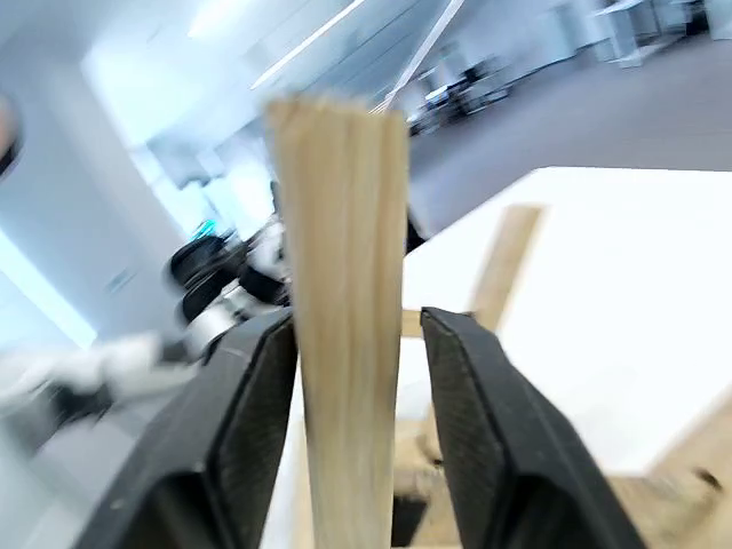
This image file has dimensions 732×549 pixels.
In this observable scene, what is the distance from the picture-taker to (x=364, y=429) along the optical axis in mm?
98

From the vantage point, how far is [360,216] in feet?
0.261

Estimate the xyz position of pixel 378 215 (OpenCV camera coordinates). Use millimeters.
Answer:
(3, -18, 81)

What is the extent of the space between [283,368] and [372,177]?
0.050m

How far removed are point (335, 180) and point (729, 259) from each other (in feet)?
1.301

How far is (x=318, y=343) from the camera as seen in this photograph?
0.086 metres

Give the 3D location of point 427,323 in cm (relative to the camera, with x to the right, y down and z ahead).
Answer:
(1.7, 0.8, 9.3)

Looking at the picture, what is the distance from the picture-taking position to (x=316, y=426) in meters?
0.094

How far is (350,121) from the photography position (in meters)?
0.073

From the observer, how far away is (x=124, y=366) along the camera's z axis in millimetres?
348

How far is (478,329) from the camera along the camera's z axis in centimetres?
8.1

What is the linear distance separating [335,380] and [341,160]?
0.054 m

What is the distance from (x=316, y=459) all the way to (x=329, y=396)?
21 millimetres

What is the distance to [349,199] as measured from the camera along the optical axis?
7.8 centimetres

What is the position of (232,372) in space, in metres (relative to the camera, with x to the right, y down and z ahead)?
(-0.025, 0.015, 0.067)

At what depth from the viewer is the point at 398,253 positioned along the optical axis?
0.278 ft

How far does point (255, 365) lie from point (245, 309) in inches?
12.17
